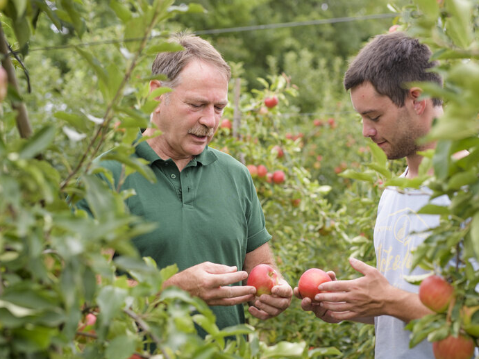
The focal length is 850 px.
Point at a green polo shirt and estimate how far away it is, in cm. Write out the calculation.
Position in the image: (198, 214)
Edge pixels: (136, 148), (244, 322)
Apparent size = √((244 - 136)² + (322 - 148)²) = 205 px
Real size ≈ 47.6 cm
Depth = focal length × real size / apparent size = 850 × 47.6 / 205 = 197.4 cm
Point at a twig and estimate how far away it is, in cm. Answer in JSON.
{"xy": [12, 79], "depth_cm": 123.1}
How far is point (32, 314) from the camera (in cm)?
107.2
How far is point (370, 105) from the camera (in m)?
1.89
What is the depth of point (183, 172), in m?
2.01
